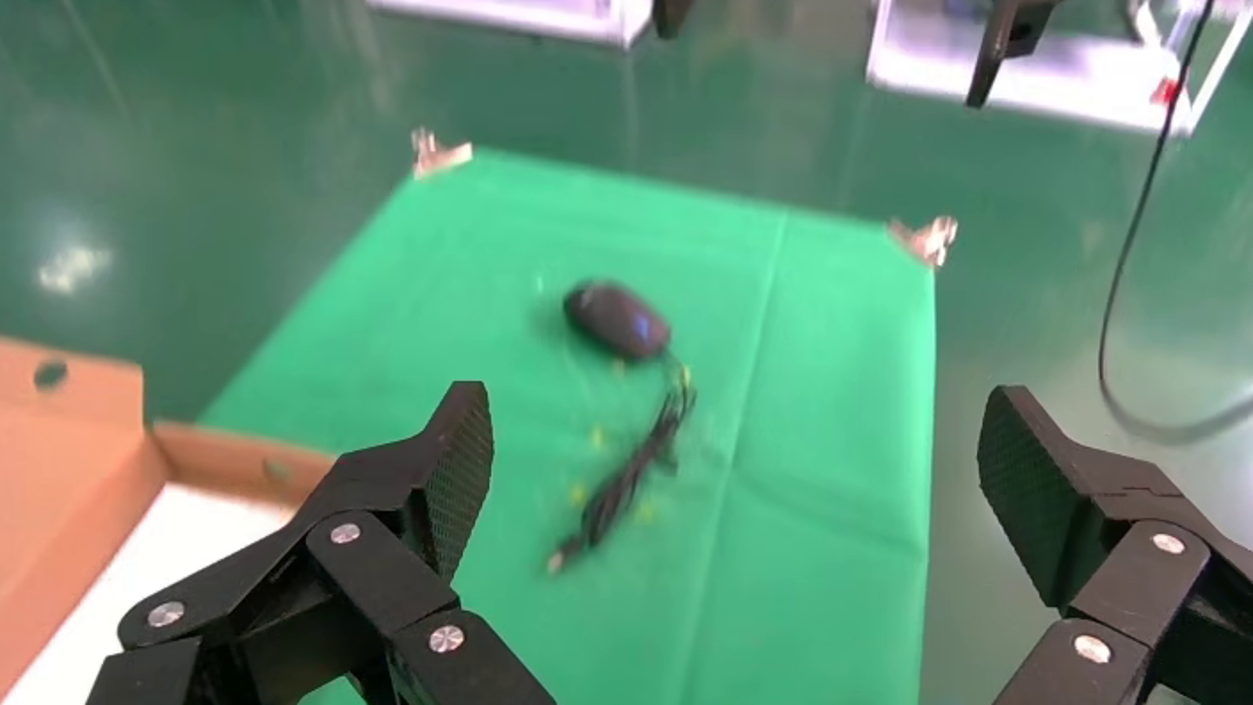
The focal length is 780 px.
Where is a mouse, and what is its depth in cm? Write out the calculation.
Position in the image: (611, 316)
Edges: (601, 345), (635, 293)
Span in pixels = √((635 − 601)² + (345 − 293)²) = 62 px
Physical span ≈ 5.1 cm
Depth = focal length × physical span / span in pixels = 780 × 5.1 / 62 = 64.2 cm
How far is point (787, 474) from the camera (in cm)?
59.4
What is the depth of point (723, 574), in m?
0.540
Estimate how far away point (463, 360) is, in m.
0.651
